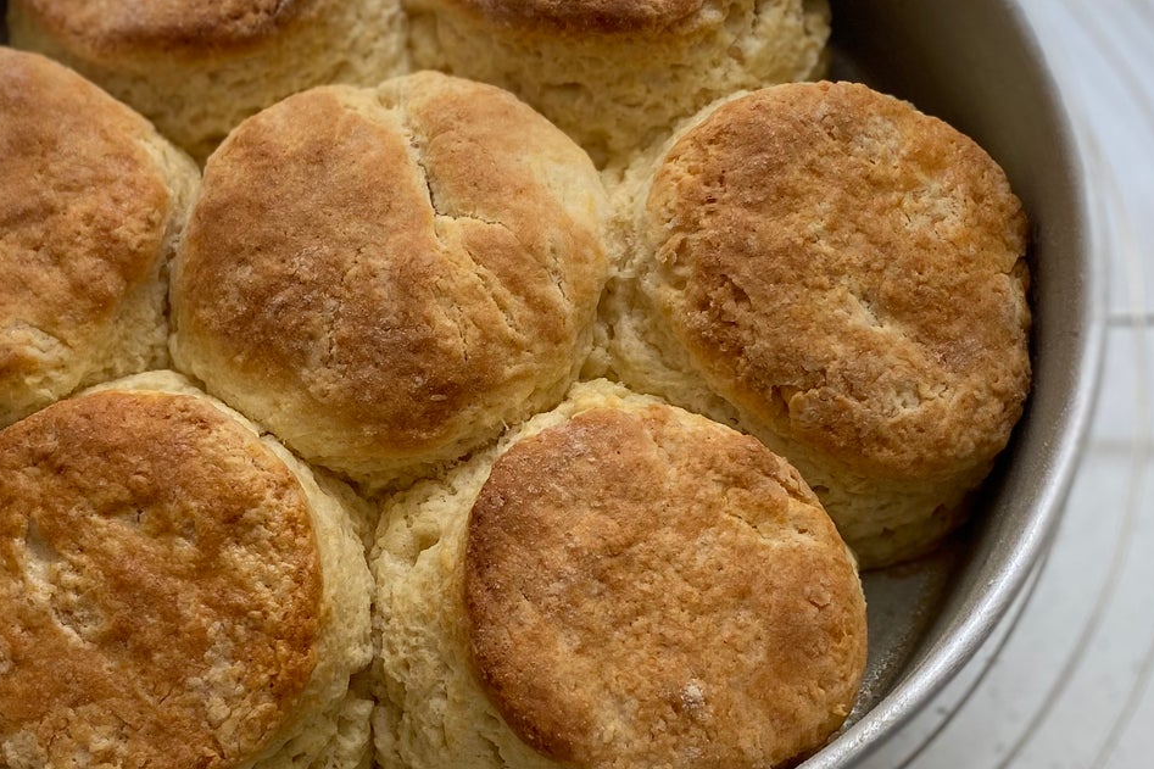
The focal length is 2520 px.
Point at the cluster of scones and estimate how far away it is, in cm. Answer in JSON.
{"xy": [424, 336], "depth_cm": 41.4}
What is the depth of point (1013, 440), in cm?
43.4
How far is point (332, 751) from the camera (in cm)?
42.6
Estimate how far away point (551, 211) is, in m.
0.43
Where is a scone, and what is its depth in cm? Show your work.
Pixel: (603, 635)
Edge pixels: (378, 757), (824, 512)
Size in pixels = sqrt((824 - 378)^2 + (757 - 512)^2) = 509 px
Real size ≈ 8.2 cm
Depth = focal length * real size / size in pixels = 2520 * 8.2 / 509 = 40.6 cm
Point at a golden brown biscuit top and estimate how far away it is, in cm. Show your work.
Pixel: (391, 250)
Edge pixels: (176, 283), (598, 221)
Size in pixels = sqrt((598 - 176)^2 + (283 - 221)^2) = 427 px
Real size ≈ 7.2 cm
Depth = focal length * real size / size in pixels = 2520 * 7.2 / 427 = 42.5 cm
